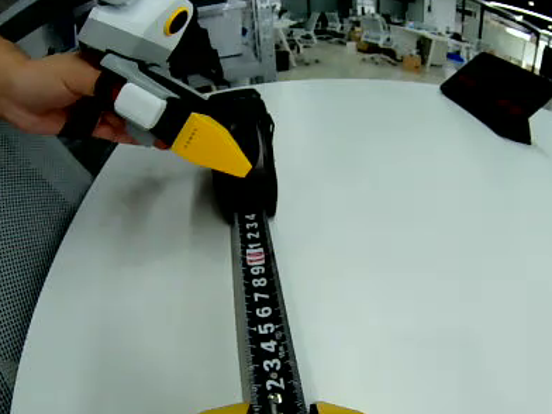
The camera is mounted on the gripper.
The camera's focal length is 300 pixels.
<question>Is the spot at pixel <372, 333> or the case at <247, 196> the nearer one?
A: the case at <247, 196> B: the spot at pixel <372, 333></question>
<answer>B</answer>
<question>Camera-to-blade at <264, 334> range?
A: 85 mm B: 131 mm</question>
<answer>B</answer>
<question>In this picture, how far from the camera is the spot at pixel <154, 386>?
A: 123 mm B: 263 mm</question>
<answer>A</answer>
